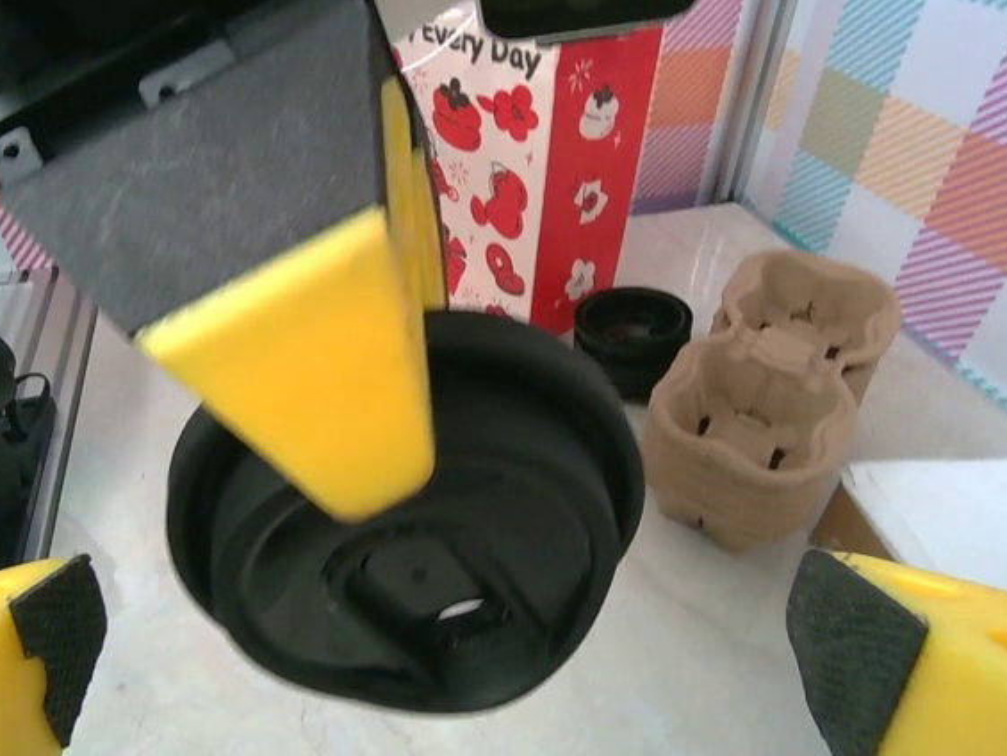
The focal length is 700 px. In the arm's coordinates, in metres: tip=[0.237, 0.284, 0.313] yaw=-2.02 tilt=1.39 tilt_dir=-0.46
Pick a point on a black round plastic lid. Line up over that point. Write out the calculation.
Black round plastic lid: at (462, 560)
Going straight down, the gripper lands: below the image
Error right in the image ≈ 0.003 m
Error up in the image ≈ 0.019 m
Image right, in the arm's axes = (cos(yaw), sin(yaw)) = (cos(-2.02), sin(-2.02)) = (-0.434, -0.901)
Image up, in the arm's axes = (-sin(yaw), cos(yaw)) = (0.901, -0.434)
Move = error right × image right + error up × image up = 0.003 × (-0.434, -0.901) + 0.019 × (0.901, -0.434) = (0.016, -0.011) m
Target = tip + move = (0.237, 0.284) + (0.016, -0.011) = (0.253, 0.273) m
Length of the move = √(0.016² + (-0.011)²) = 0.019 m
Lined up before moving (within 0.02 m)? 0.019 < 0.02, so yes
